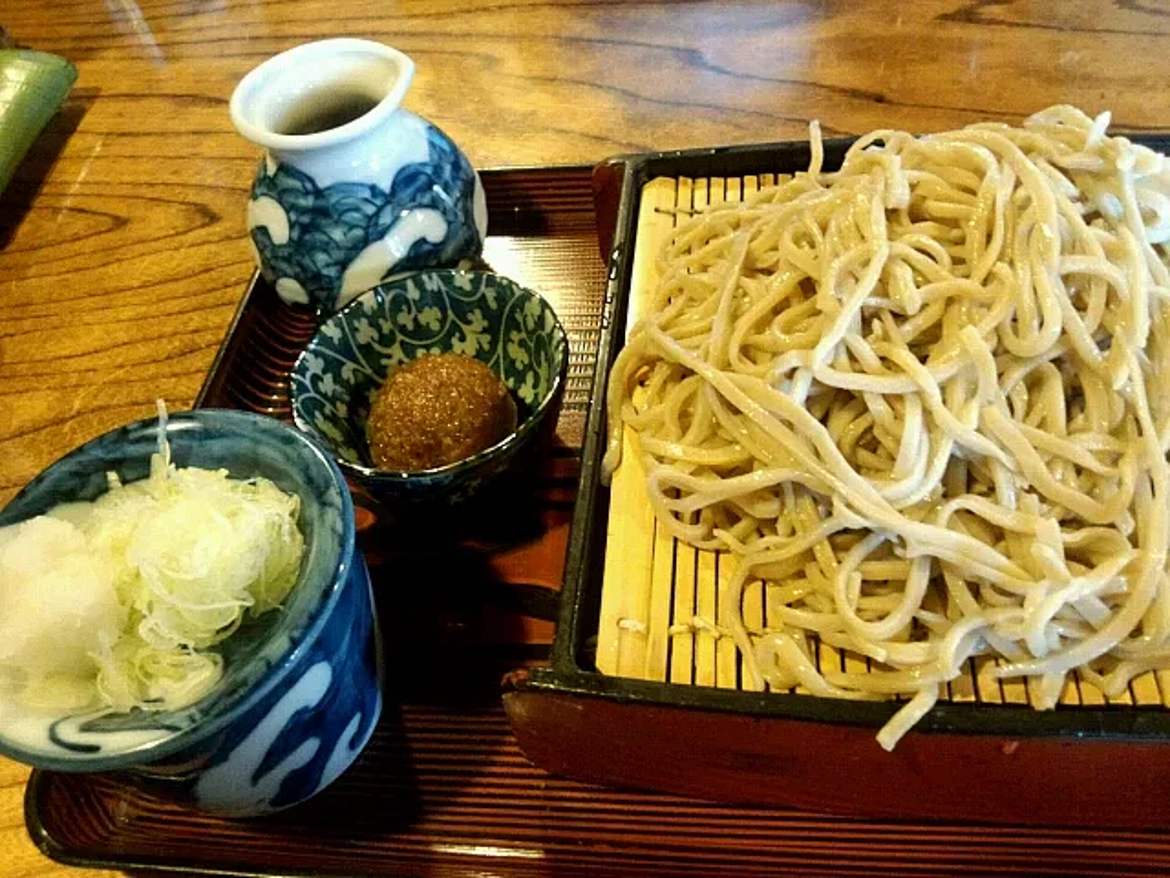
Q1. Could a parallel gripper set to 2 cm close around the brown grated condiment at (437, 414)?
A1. No.

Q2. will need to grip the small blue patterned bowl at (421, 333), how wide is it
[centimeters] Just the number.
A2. 8.4

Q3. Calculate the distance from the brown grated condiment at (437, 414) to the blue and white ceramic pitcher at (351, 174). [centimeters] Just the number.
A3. 8.5

